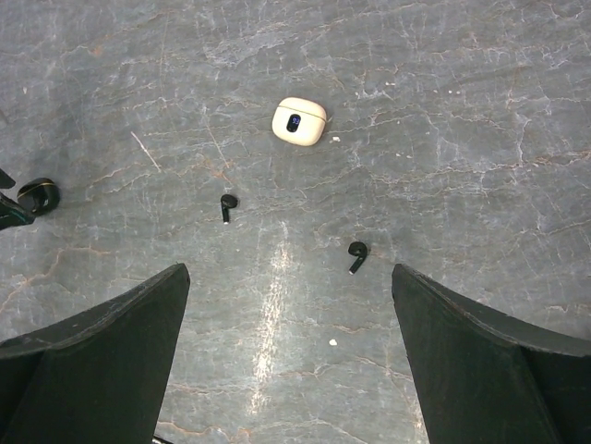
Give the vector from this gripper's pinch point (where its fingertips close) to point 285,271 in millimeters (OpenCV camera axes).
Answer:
(-6, 29, 222)

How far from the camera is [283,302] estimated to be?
14.51 inches

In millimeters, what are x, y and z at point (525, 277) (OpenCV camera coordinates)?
(203, 48, 312)

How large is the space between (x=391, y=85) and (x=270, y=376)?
31.7cm

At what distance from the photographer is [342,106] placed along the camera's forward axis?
373 mm

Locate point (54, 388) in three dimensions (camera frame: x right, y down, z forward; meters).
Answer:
(-0.045, 0.031, 0.067)

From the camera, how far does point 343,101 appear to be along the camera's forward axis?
374 millimetres

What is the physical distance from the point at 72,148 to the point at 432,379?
509 mm

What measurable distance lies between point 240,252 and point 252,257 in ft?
0.049

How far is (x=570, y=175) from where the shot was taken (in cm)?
31.1

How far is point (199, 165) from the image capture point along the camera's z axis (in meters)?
0.412

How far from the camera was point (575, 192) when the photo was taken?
1.011 ft

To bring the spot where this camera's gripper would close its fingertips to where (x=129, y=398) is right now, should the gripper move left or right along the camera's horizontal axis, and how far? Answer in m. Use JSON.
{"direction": "left", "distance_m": 0.042}

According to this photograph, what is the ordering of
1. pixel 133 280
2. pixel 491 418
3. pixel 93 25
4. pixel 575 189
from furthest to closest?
pixel 93 25, pixel 133 280, pixel 575 189, pixel 491 418

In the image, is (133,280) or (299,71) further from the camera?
(133,280)

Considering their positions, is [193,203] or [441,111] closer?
[441,111]

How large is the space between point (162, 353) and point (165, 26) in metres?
0.451

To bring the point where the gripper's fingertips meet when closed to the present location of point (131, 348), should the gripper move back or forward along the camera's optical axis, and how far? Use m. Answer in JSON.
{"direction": "back", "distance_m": 0.051}

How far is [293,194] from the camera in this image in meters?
0.378

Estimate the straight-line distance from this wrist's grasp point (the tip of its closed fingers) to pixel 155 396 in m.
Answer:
0.065

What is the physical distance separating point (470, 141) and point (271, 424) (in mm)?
335

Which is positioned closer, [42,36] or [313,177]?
[313,177]

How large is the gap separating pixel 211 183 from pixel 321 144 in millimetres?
130

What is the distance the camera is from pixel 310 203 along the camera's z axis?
0.372m

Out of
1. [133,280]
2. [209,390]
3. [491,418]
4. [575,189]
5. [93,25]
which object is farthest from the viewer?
[93,25]

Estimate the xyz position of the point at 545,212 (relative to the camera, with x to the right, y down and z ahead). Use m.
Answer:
(0.220, -0.009, 0.313)

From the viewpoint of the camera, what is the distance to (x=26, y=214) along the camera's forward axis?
0.420m
